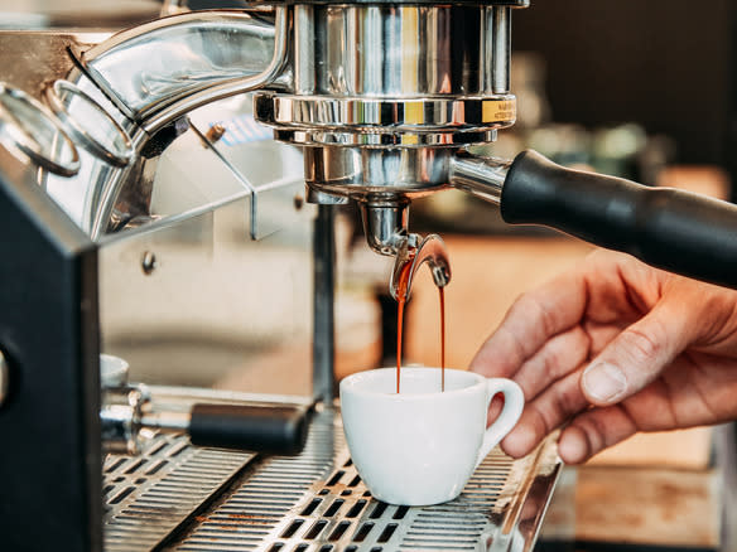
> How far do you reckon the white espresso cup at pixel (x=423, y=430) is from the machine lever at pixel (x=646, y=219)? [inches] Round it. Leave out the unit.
5
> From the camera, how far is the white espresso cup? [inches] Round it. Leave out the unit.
26
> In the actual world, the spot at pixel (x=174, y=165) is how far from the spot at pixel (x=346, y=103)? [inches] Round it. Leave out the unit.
4
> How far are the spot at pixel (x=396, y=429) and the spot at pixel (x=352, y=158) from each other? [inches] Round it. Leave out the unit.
4
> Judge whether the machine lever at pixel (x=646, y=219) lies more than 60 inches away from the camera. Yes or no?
no
